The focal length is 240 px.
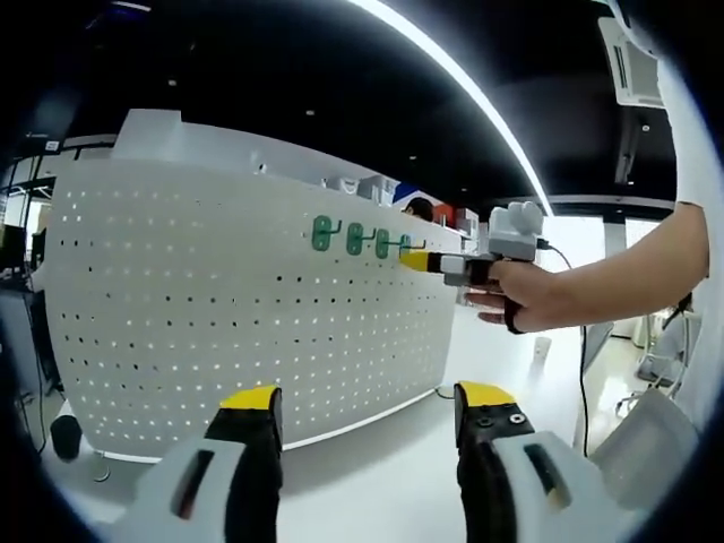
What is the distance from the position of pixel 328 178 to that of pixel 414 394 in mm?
3018

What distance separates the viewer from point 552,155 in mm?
2400

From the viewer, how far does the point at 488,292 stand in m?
0.310

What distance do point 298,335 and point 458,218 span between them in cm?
494.4

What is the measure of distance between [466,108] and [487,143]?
780 millimetres

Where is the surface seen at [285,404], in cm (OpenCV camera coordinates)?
(-10.8, 17.2, 27.7)

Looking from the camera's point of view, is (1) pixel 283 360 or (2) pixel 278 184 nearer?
(2) pixel 278 184

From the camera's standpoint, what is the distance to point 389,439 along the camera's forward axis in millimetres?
331

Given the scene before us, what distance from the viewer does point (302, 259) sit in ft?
0.917

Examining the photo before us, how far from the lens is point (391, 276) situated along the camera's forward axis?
0.378m

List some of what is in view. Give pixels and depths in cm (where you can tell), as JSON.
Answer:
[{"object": "white table", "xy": [373, 481], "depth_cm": 23.2}, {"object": "green hooks", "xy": [354, 239], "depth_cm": 32.4}, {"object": "white chair", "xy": [651, 436]}, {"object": "cable", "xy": [582, 373]}]

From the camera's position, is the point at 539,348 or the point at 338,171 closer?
the point at 539,348

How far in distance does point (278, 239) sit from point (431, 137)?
122.32 inches

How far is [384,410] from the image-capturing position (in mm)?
405

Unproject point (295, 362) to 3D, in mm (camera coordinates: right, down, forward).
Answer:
(-90, 110, 284)

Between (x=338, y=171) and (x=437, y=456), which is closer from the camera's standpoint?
(x=437, y=456)

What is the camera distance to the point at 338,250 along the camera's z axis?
311 millimetres

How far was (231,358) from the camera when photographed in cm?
23.0
